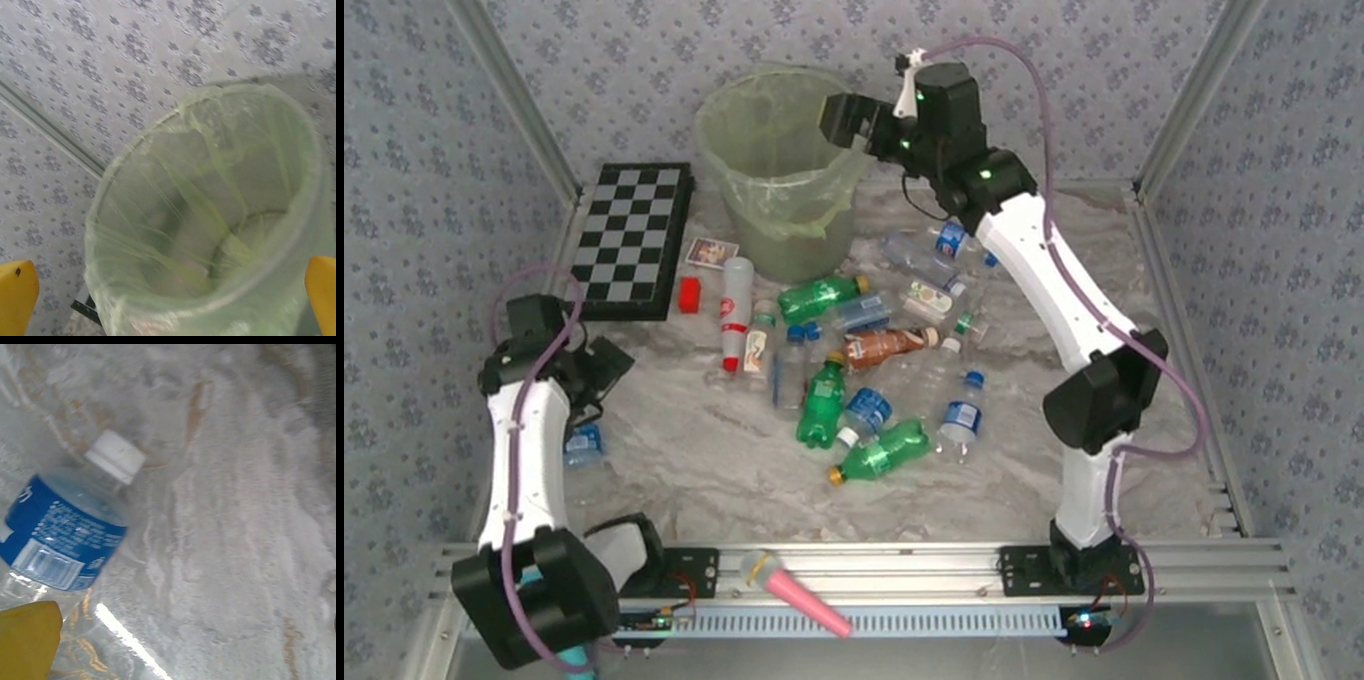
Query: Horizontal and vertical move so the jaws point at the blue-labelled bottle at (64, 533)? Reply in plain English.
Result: The lateral and vertical move bringing the gripper in line with the blue-labelled bottle at (64, 533) is 68mm left and 2mm up.
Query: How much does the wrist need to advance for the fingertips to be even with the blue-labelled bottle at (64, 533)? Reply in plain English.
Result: The forward distance from the fingertips along the approach axis to the blue-labelled bottle at (64, 533) is 51mm.
